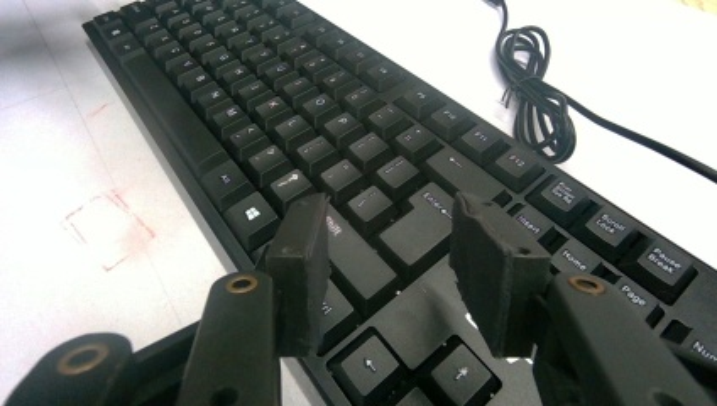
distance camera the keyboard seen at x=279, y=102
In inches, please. 7.2in
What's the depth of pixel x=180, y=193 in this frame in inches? 7.0in
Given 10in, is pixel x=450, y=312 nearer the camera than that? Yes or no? yes
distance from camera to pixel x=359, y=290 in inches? 4.9in
